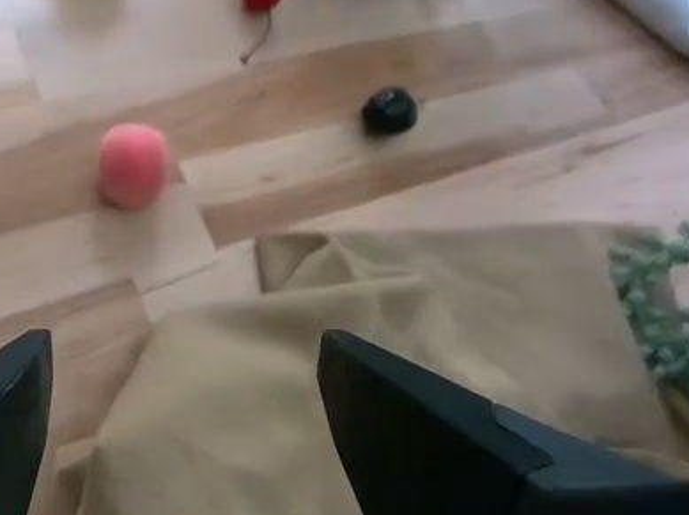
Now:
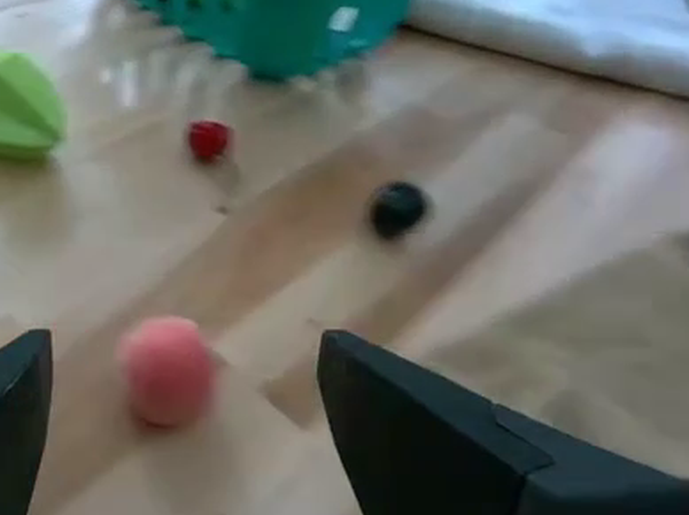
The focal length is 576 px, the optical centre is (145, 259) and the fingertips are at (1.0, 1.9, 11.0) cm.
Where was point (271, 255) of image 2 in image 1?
[264, 112]
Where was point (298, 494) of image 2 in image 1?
[189, 283]
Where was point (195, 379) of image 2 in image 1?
[145, 180]
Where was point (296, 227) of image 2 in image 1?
[298, 96]
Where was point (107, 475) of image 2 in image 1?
[59, 220]
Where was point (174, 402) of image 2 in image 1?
[124, 189]
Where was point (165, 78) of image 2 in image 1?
out of view
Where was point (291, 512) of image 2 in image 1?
[178, 291]
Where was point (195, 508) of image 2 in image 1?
[112, 264]
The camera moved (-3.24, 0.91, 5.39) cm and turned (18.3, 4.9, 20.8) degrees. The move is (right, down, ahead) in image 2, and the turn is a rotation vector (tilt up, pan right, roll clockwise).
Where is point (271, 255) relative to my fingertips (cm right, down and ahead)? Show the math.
Same point in image 1: (264, 112)
Lens distortion: small
Without the rotation = (264, 112) rotated by (-18.3, -4.9, -20.8) degrees = (186, 274)
Shift in x = 186 - 271 = -85 px
Pixels from centre = 186 - 145 = 41 px
Depth = (focal length * move right - pixels from centre * move ahead) / shift = (576 * (-3.24) - 41 * 5.39) / (-85) = (-1866.24 - 220.99) / (-85) = -2087.23 / (-85) = 24.6 cm
Right of the camera = (x - centre x) * depth / focal length = (271 - 145) * 24.6 / 576 = 5.4 cm
Down from the camera = (y - centre y) * depth / focal length = (255 - 259) * 24.6 / 576 = -0.2 cm
Offset = (right, down, depth) - fingertips = (5.4, -0.2, 24.6) - (1.0, 1.9, 11.0) = (4.4, -2.1, 13.6) cm
Between the fingers? no
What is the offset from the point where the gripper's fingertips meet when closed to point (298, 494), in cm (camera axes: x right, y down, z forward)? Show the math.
Same point in image 1: (189, 283)
Lens distortion: small
Without the rotation = (189, 283) rotated by (-18.3, -4.9, -20.8) degrees = (182, 462)
Shift in x = 182 - 298 = -116 px
Pixels from centre = 182 - 145 = 37 px
Depth = (focal length * move right - pixels from centre * move ahead) / shift = (576 * (-3.24) - 37 * 5.39) / (-116) = (-1866.24 - 199.43) / (-116) = -2065.67 / (-116) = 17.8 cm
Right of the camera = (x - centre x) * depth / focal length = (298 - 145) * 17.8 / 576 = 4.7 cm
Down from the camera = (y - centre y) * depth / focal length = (494 - 259) * 17.8 / 576 = 7.3 cm
Offset = (right, down, depth) - fingertips = (4.7, 7.3, 17.8) - (1.0, 1.9, 11.0) = (3.7, 5.4, 6.8) cm
Between the fingers? no
